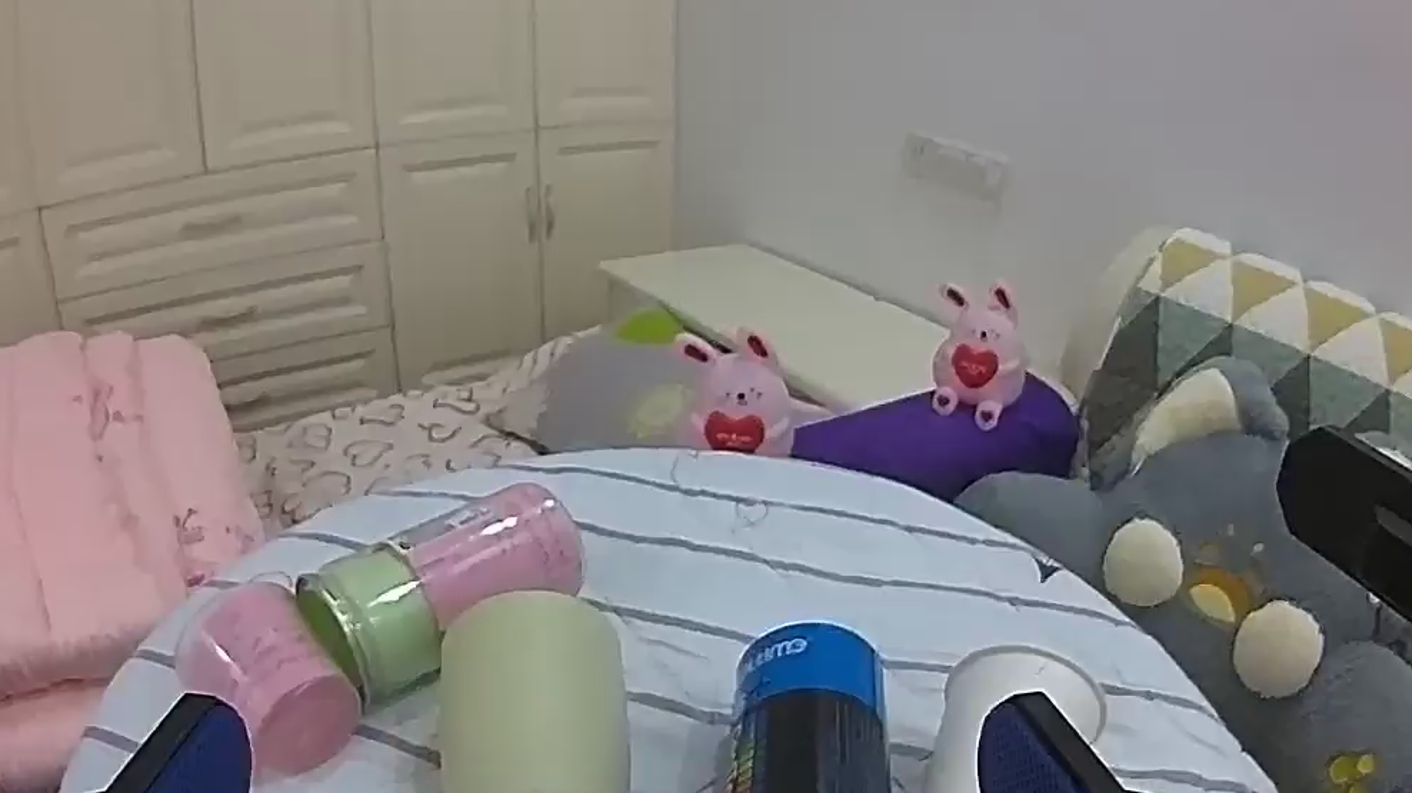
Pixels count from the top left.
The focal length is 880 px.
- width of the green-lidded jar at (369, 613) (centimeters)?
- ~5 cm.
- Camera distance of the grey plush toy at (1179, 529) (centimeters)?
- ~75 cm.
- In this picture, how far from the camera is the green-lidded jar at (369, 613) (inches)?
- ~14 in.
